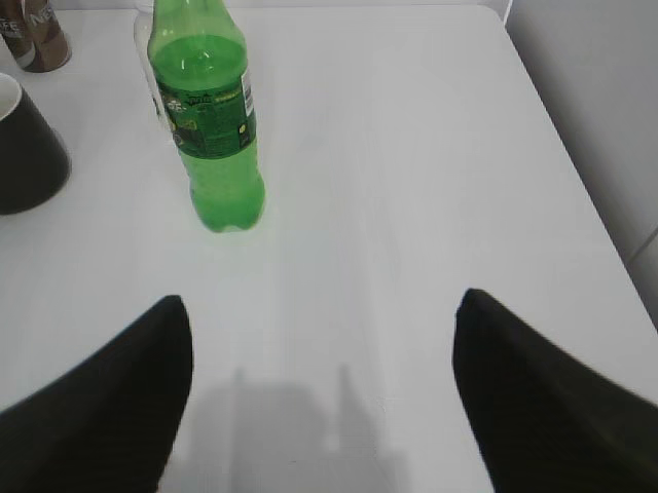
Question: Fingertips: closer than 30 inches to the cup at (35,166)?
Answer: yes

